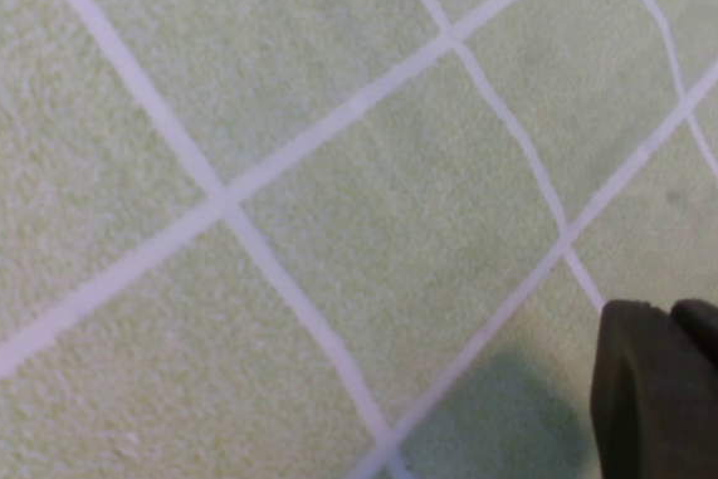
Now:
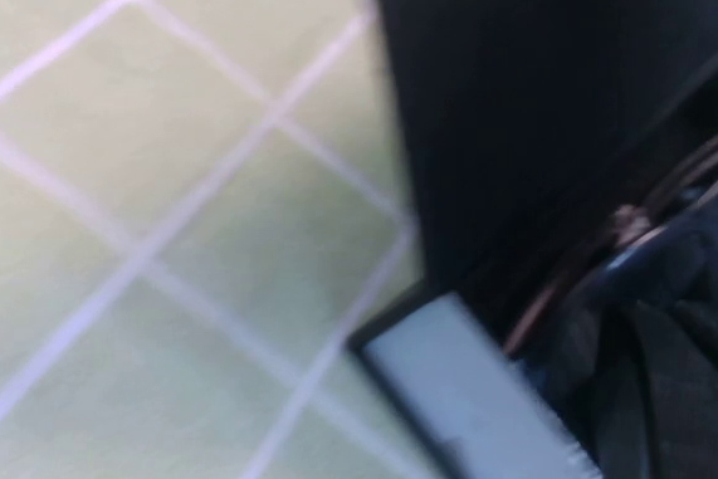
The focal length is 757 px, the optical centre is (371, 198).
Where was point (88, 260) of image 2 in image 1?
[331, 446]
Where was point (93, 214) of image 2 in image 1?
[348, 374]
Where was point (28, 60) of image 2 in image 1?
[308, 120]
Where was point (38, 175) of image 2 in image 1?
[294, 305]
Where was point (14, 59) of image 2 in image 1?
[292, 115]
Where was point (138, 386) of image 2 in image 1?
out of view
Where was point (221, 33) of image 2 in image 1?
[527, 115]
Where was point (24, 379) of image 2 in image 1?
out of view
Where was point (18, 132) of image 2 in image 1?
[281, 233]
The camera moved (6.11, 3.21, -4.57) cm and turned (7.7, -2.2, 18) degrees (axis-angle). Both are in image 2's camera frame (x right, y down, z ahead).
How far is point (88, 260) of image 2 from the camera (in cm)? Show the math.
Match in image 1: (331, 446)
Lens distortion: small
Corrected for the turn = (331, 446) rotated by (-7.7, 2.2, -18) degrees = (458, 559)
Parallax in x = 458 - 88 = 370 px
Pixels from centre = 458 - 371 = 87 px
Depth = (focal length × move right - pixels from centre × move ahead) / parallax = (757 × 6.11 - 87 × (-4.57)) / 370 = (4625.27 - (-397.59)) / 370 = 5022.86 / 370 = 13.6 cm
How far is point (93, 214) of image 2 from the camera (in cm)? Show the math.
Match in image 1: (348, 374)
Lens distortion: small
Corrected for the turn = (348, 374) rotated by (-7.7, 2.2, -18) degrees = (450, 478)
Parallax in x = 450 - 93 = 357 px
Pixels from centre = 450 - 371 = 79 px
Depth = (focal length × move right - pixels from centre × move ahead) / parallax = (757 × 6.11 - 79 × (-4.57)) / 357 = (4625.27 - (-361.03)) / 357 = 4986.3 / 357 = 14.0 cm
